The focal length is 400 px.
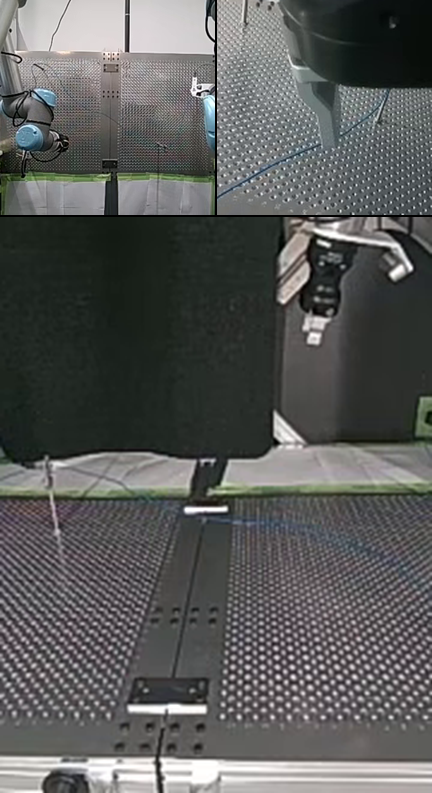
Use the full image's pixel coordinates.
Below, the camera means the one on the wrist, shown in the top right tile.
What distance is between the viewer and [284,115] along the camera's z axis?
0.766m

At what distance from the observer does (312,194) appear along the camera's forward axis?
2.067 feet

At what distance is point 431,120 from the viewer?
0.848m

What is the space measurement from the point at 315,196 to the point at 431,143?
0.285m

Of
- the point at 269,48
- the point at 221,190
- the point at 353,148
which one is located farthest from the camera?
the point at 269,48

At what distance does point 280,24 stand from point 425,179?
55.6 cm

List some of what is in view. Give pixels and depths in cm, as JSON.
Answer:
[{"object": "thin post", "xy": [382, 107], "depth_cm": 79.1}]

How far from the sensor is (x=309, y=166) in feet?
2.222

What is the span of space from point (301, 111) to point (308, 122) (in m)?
0.032

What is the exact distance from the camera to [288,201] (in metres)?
0.612

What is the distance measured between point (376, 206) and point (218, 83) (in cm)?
38.3

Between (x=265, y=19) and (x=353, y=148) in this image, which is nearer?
(x=353, y=148)

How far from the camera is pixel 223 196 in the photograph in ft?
1.962

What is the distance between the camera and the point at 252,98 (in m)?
0.789

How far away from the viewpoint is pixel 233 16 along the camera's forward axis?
1.020 metres

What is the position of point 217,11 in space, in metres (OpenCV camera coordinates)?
(-0.252, -0.229, 1.028)

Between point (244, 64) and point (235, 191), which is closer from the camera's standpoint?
point (235, 191)

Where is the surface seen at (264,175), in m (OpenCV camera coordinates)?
(-0.092, 0.106, 0.644)
